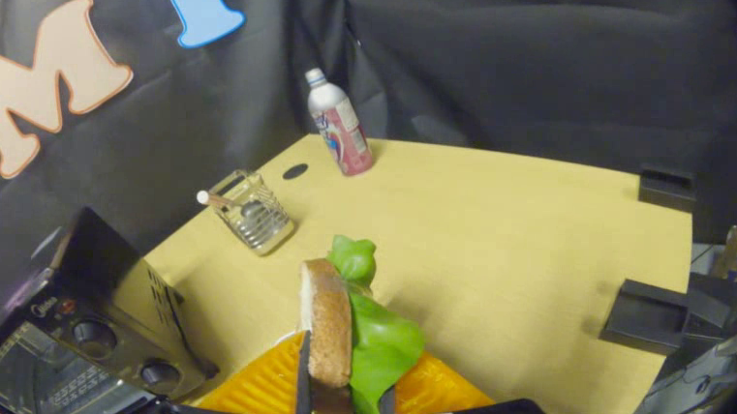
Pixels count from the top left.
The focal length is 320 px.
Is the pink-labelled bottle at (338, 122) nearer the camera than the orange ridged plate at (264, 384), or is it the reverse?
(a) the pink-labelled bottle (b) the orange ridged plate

(b) the orange ridged plate

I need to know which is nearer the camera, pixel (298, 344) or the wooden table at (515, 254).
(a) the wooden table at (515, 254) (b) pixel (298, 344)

(b) pixel (298, 344)

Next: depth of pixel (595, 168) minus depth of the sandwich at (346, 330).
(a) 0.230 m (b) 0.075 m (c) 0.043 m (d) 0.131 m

(a) 0.230 m

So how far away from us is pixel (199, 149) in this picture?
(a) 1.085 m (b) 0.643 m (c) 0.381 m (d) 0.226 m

(b) 0.643 m

